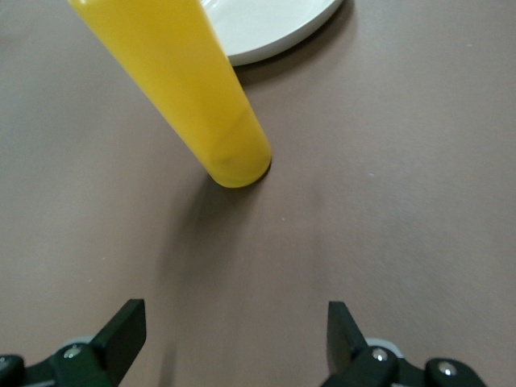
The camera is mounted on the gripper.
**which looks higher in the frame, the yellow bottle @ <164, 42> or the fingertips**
the yellow bottle @ <164, 42>

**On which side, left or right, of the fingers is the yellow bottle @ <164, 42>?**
left

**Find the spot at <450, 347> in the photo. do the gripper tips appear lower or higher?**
higher

